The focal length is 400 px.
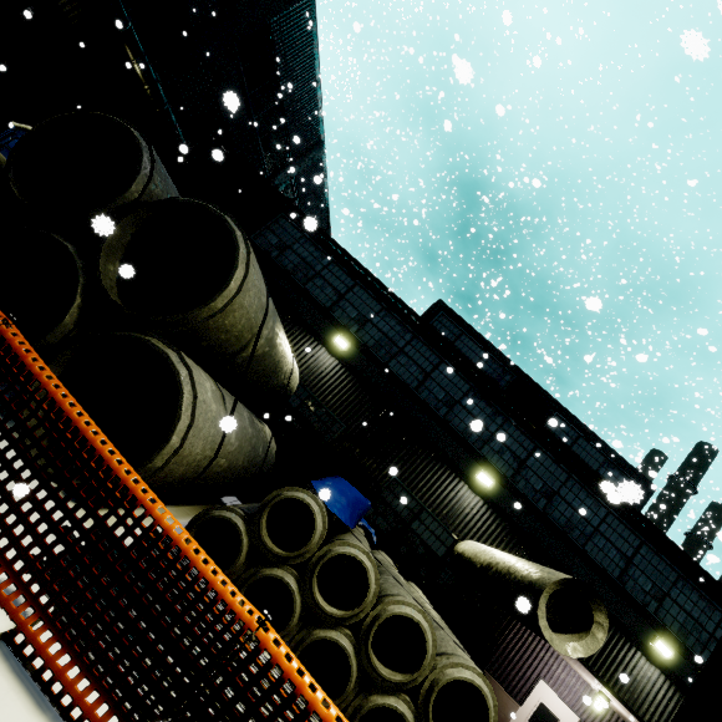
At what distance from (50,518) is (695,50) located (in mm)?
4617

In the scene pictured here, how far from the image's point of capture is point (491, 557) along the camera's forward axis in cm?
846

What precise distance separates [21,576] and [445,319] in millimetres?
15467

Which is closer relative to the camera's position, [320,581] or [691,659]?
[320,581]

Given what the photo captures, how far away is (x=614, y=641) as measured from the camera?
33.6ft

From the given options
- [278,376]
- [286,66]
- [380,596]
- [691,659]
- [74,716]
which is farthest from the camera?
[286,66]

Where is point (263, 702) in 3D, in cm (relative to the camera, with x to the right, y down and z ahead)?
(-62, 216, 245)

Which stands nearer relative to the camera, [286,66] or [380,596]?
[380,596]

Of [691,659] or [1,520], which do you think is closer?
[1,520]

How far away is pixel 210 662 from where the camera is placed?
2.52m

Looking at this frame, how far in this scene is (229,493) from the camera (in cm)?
835

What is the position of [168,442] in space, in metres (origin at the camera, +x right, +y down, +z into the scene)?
(-2.21, 0.94, 4.57)

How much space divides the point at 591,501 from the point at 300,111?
861 inches

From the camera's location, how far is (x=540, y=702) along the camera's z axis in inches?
451

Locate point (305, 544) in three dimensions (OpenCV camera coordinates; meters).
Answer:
(-0.86, 2.85, 6.07)

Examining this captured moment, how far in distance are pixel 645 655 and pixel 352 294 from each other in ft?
43.1

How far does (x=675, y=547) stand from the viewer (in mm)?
10922

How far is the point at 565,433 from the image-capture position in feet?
49.9

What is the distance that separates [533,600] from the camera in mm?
6004

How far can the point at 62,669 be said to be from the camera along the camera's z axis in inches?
96.0

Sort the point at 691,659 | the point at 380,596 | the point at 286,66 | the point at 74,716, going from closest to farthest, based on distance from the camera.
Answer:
the point at 74,716 → the point at 380,596 → the point at 691,659 → the point at 286,66

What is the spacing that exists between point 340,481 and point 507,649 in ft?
31.6

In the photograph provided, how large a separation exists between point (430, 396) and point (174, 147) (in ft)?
44.3
